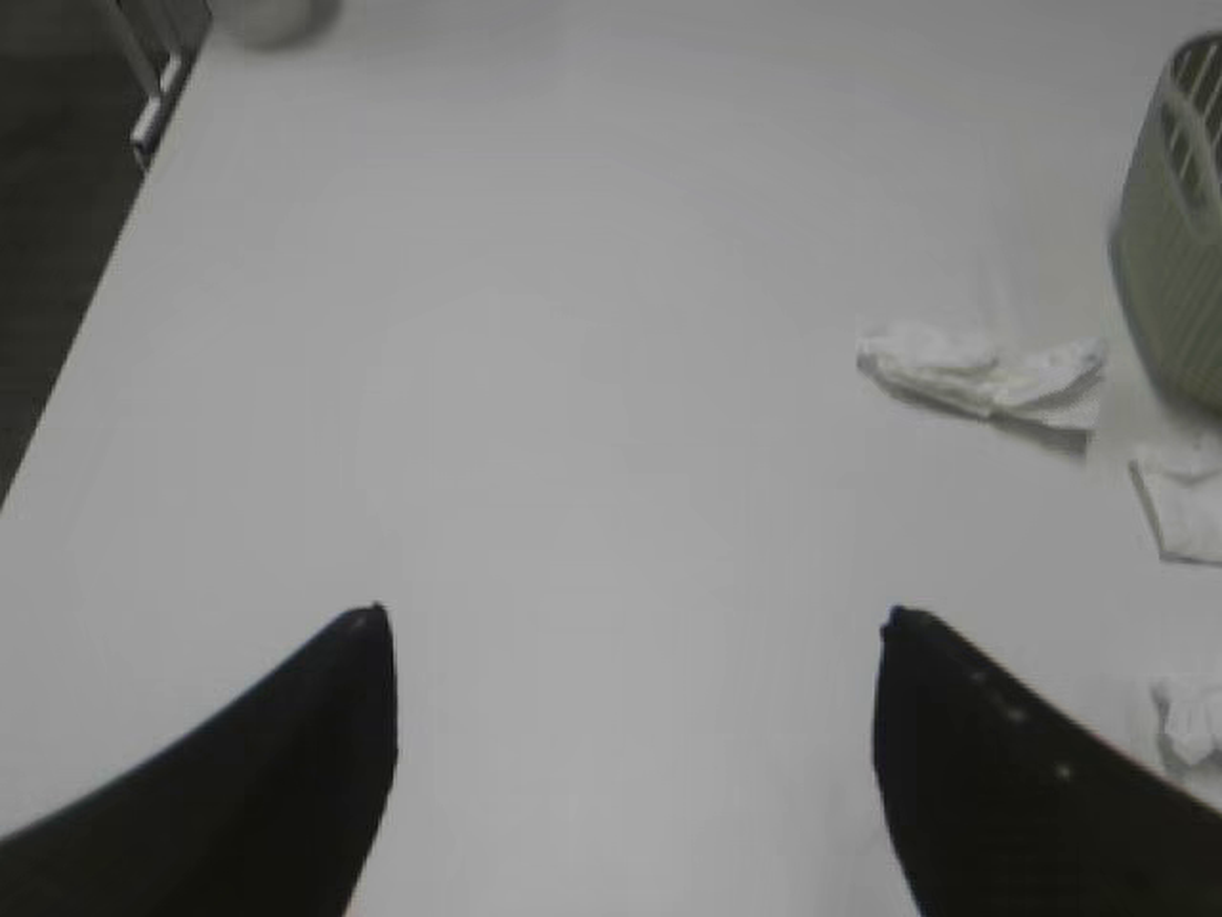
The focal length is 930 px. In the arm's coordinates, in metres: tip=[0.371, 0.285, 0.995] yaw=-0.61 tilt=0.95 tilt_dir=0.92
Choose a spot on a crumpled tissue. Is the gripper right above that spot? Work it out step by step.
Crumpled tissue: at (984, 369)
Spot straight below the gripper: below the picture
Gap right in the picture ~ 0.171 m
Gap up in the picture ~ 0.218 m
Picture right, in the arm's axes = (cos(yaw), sin(yaw)) = (cos(-0.61), sin(-0.61)) = (0.820, -0.573)
Picture up, in the arm's axes = (-sin(yaw), cos(yaw)) = (0.573, 0.820)
Move = gap right * picture right + gap up * picture up = 0.171 * (0.820, -0.573) + 0.218 * (0.573, 0.820) = (0.265, 0.081) m
Goal = tip + move = (0.371, 0.285) + (0.265, 0.081) = (0.636, 0.366) m
Distance to move = sqrt(0.265**2 + 0.081**2) = 0.277 m
Lined up (within 0.02 m)? 0.277 >= 0.02, so no
